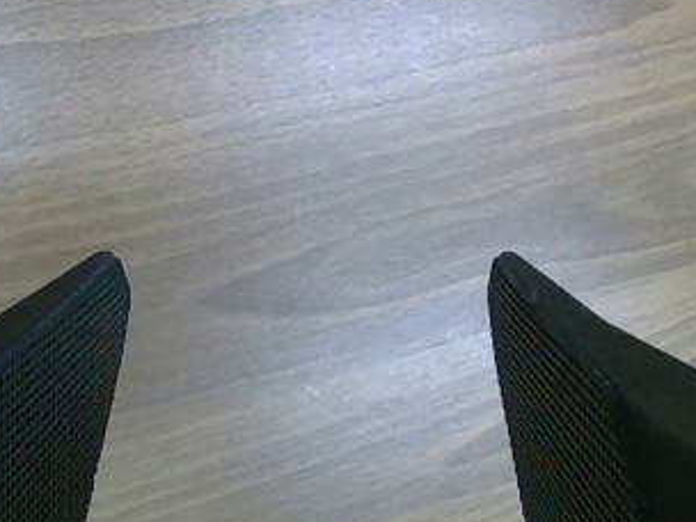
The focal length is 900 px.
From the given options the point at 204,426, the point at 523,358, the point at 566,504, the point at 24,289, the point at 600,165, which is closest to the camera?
the point at 566,504

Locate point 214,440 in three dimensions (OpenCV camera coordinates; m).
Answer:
(-0.039, 0.051, 0.265)

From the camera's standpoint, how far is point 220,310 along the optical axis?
0.262 m

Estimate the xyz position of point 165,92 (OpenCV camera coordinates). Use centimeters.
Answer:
(-5.2, -4.8, 25.1)

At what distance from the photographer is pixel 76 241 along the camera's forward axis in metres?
0.246

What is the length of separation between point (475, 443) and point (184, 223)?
11.9 centimetres

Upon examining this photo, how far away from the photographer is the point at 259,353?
0.878ft

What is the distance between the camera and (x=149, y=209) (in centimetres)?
25.2

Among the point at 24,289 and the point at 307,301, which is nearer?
the point at 24,289

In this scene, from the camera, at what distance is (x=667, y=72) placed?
0.315 meters

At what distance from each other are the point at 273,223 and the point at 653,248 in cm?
14.0

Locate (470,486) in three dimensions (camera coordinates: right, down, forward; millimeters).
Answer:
(39, 72, 298)

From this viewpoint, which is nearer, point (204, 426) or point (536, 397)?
point (536, 397)

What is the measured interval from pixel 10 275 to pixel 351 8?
0.126m

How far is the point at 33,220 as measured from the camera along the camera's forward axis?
0.790 ft

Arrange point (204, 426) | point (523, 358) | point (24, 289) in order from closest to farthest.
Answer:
point (523, 358)
point (24, 289)
point (204, 426)

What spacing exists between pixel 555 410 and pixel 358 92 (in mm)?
180

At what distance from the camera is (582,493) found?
96 mm

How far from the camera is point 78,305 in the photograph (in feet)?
0.403

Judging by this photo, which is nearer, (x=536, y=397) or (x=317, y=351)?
(x=536, y=397)

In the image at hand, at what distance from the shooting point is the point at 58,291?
4.91 inches

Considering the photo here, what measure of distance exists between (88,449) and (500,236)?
0.190m

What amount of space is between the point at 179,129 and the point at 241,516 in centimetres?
11.4
